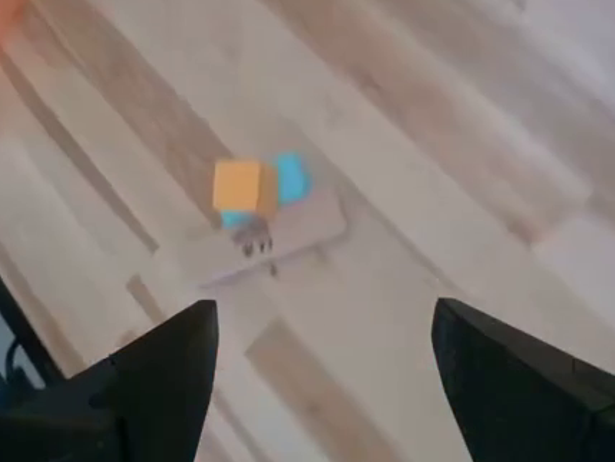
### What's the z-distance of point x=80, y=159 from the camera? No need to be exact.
15 in.

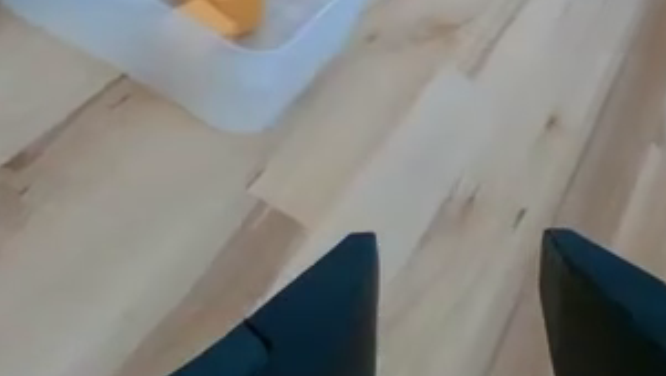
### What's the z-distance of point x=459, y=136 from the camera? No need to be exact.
16 in.

